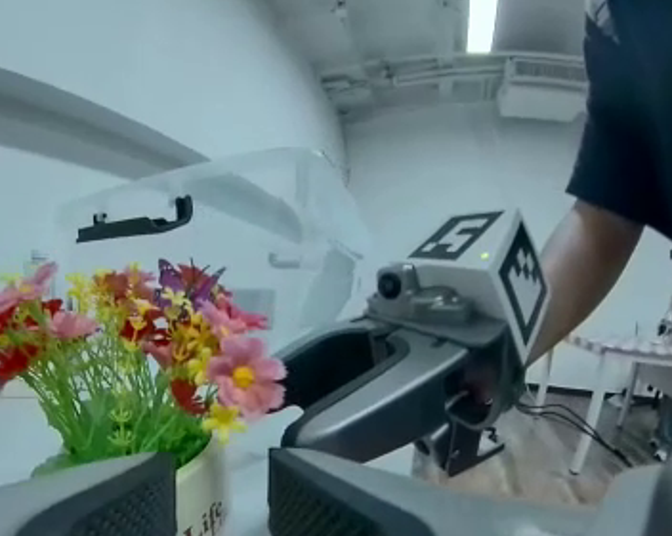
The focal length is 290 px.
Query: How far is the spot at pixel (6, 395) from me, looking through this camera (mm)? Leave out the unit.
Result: 203
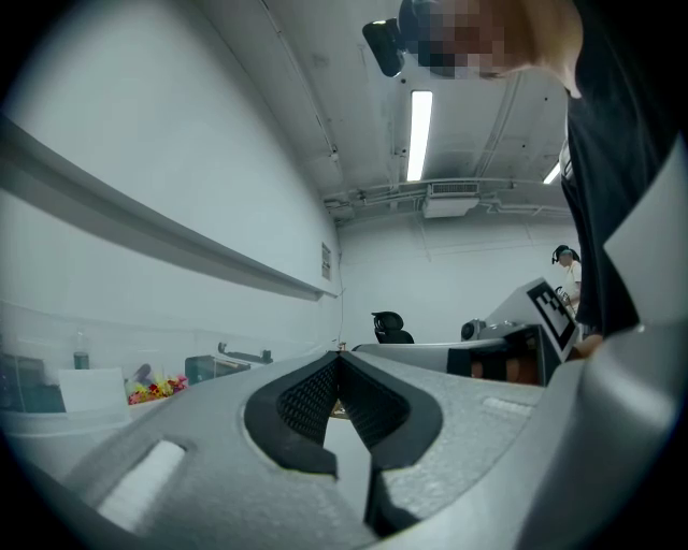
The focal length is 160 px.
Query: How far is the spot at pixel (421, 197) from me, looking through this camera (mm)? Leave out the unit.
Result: 2659
